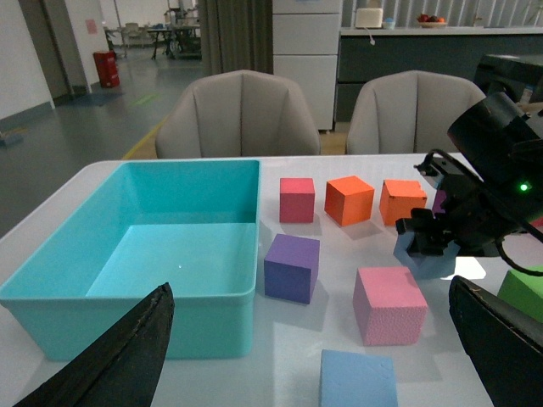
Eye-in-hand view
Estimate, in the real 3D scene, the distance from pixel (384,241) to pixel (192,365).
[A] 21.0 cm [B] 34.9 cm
[B]
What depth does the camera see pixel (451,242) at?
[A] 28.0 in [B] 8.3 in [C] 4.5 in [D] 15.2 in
[D]
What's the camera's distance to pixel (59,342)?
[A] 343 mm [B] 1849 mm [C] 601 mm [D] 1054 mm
[A]
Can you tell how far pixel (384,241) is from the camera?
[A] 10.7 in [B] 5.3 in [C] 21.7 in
[C]
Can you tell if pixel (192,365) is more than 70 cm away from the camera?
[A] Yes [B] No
[B]
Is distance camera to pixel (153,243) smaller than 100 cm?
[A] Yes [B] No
[A]
